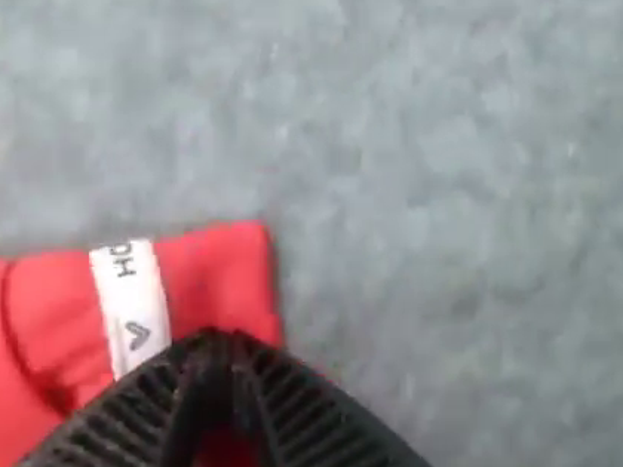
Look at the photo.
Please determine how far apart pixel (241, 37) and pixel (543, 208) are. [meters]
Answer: It comes to 0.059 meters.
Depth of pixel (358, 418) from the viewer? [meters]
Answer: About 0.104 meters.
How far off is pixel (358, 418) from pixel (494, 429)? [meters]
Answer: About 0.031 meters, straight-line.
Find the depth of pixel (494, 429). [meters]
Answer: About 0.121 meters.
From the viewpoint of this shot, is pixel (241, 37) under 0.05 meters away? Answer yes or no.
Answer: No.
